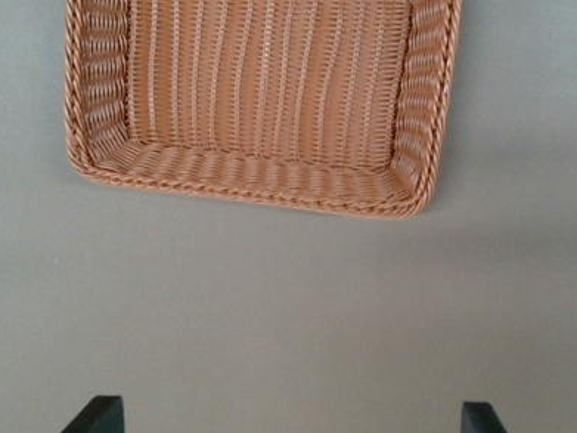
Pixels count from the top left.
At what distance from the camera does the spot at (464, 265) appear, in centimeters? Tell me briefly. Answer: 60.2 cm or so.
Report the depth value at the spot at (176, 432). Measure in centimeters. Tell me briefly. Answer: It's 67.0 cm away.
the depth at the spot at (552, 42), in centimeters? Tell me briefly. Answer: Roughly 54.5 cm.
Checking: how far is the spot at (266, 31) from my camera right now, in centimeters? Tell me briefly. Answer: Around 56.3 cm.
How far off is the spot at (377, 166) from whoever took this picture, in centimeters? Tell me briefly. Answer: The camera is 58.5 cm from the spot at (377, 166).
Say the depth of the spot at (204, 268). Measure in centimeters. Tell me briefly. Answer: About 62.3 cm from the camera.
Depth to the spot at (42, 306), please. Measure in centimeters. Tell me briefly. Answer: I'd say 64.6 cm.
Measure how far the spot at (266, 31) and the spot at (464, 265) are from each other. Measure in centimeters. Tell me briefly. Answer: Approximately 31.6 cm.
